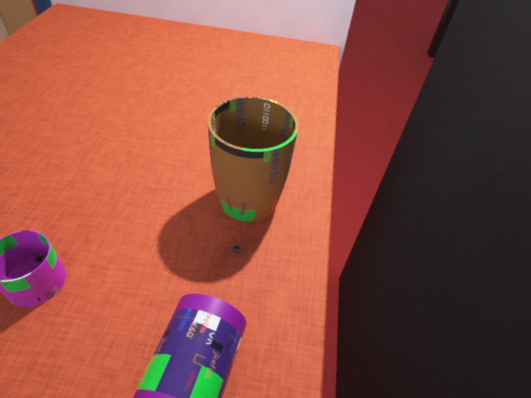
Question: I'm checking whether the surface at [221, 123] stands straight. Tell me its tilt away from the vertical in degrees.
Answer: 1

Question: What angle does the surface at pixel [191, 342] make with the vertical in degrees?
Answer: 88

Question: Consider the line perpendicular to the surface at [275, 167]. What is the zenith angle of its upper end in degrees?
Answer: 89

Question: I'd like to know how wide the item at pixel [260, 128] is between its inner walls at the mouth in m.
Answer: 0.09

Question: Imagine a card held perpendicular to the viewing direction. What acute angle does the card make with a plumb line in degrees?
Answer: 47

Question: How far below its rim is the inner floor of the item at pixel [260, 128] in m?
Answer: 0.12

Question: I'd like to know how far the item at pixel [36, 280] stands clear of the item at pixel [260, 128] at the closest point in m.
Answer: 0.18

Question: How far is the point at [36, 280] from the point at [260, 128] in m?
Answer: 0.29

